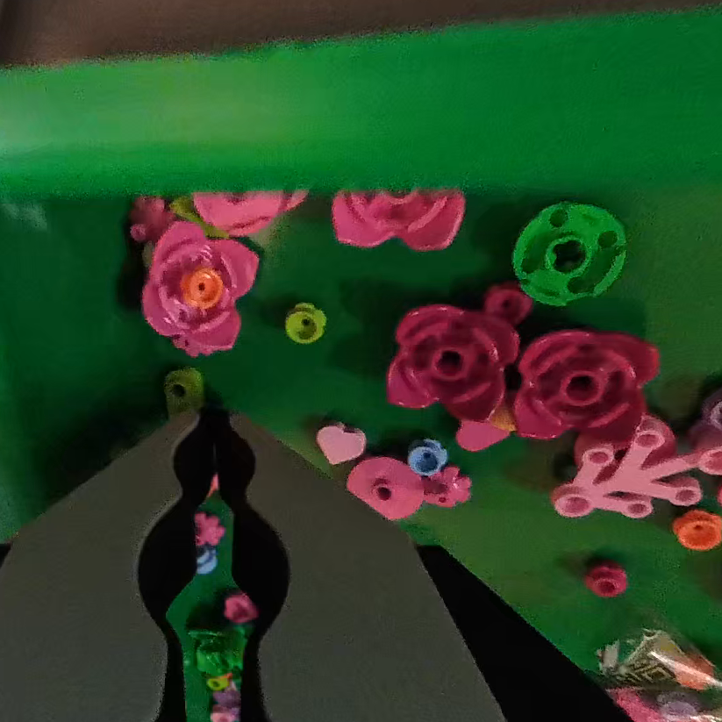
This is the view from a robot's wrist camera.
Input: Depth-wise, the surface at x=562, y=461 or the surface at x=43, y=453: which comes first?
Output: The surface at x=43, y=453 is closer to the camera.
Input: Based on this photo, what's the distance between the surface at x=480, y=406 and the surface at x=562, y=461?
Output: I get 2.3cm.
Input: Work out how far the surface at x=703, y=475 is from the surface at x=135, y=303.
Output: Best guess: 10.9cm.
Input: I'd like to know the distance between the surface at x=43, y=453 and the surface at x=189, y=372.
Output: They're about 3.9cm apart.
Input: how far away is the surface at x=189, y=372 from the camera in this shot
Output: It's roughly 14.4cm from the lens.
